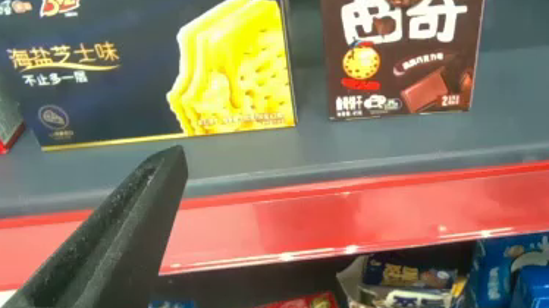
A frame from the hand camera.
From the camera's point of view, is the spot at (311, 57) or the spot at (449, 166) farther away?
spot at (311, 57)
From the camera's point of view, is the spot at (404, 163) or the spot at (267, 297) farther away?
spot at (267, 297)
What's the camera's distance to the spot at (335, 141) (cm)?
29.0
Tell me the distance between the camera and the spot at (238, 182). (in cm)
27.2
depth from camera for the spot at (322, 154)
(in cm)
28.0
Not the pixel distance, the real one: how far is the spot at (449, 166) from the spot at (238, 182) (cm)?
11.9
